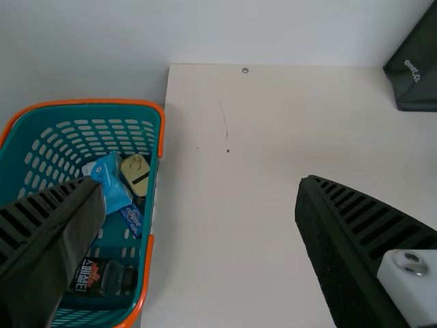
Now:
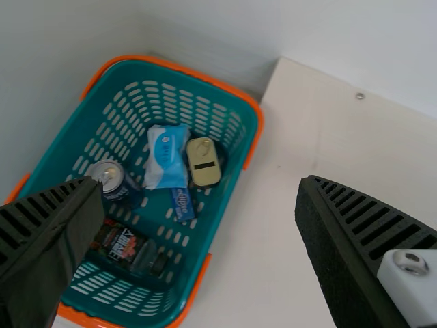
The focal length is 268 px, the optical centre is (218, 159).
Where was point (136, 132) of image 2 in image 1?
[70, 174]
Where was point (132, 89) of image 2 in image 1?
[48, 135]
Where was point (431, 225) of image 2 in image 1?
[336, 144]
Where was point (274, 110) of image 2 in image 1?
[178, 106]
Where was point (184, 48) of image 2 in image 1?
[91, 89]
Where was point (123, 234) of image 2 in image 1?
[84, 264]
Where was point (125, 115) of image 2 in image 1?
[52, 160]
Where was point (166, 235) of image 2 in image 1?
[130, 254]
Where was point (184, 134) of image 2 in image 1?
[115, 159]
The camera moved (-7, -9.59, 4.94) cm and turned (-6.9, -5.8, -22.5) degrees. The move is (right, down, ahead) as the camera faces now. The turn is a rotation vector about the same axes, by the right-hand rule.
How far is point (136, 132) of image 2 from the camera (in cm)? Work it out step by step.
Match in image 1: (70, 174)
Lens distortion: small
With the camera's turn undone = (70, 174) rotated by (6.9, 5.8, 22.5) degrees = (113, 92)
Shift in y = 92 - 132 = -40 px
Pixels from centre = 92 - 159 = -67 px
Depth = (focal length * move down - pixels from centre * move ahead) / shift = (268 * (-9.59) - (-67) * 4.94) / (-40) = (-2570.12 - (-330.98)) / (-40) = -2239.14 / (-40) = 56.0 cm
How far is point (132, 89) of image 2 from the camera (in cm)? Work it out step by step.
Match in image 1: (48, 135)
Lens distortion: small
With the camera's turn undone = (48, 135) rotated by (6.9, 5.8, 22.5) degrees = (106, 48)
Shift in y = 48 - 89 = -41 px
Pixels from centre = 48 - 159 = -111 px
Depth = (focal length * move down - pixels from centre * move ahead) / shift = (268 * (-9.59) - (-111) * 4.94) / (-41) = (-2570.12 - (-548.34)) / (-41) = -2021.78 / (-41) = 49.3 cm
